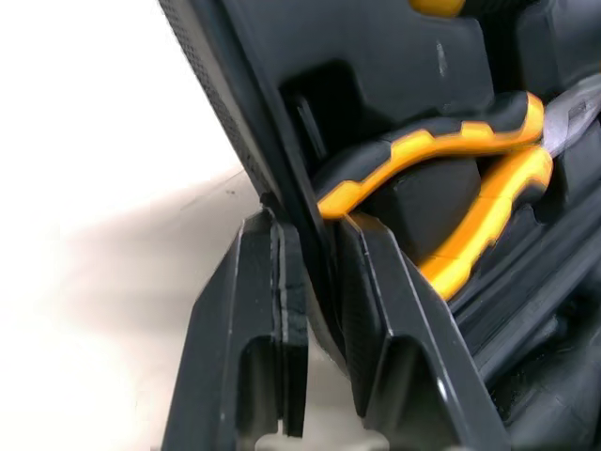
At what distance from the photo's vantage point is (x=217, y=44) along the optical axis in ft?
0.21

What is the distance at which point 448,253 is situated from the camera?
101mm

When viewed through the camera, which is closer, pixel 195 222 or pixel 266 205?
pixel 266 205

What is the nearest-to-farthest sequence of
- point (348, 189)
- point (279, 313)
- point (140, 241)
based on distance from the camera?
point (279, 313), point (348, 189), point (140, 241)

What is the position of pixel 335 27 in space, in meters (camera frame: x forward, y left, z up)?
(0.077, -0.007, 0.041)

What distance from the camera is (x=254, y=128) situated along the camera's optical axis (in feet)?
0.23

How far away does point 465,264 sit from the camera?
0.323 ft

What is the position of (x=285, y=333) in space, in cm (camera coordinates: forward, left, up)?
(5.9, 0.2, -1.7)

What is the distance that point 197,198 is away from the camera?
8.76 inches

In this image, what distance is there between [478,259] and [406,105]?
4.7 centimetres

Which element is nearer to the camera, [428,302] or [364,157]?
[428,302]

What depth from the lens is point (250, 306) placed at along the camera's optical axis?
0.06 metres

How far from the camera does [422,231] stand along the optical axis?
0.10 meters

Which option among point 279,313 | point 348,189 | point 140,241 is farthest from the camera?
point 140,241

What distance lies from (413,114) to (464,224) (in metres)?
0.04

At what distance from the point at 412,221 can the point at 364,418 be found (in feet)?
0.17

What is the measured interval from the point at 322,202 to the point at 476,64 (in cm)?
6.1

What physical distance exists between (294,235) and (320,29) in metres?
0.04

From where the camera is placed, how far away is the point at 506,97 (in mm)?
111

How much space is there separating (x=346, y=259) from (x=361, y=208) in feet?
0.07

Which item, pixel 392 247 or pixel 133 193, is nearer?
pixel 392 247

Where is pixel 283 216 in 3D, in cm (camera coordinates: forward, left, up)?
(7.8, 0.4, 0.2)

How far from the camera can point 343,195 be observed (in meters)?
0.09
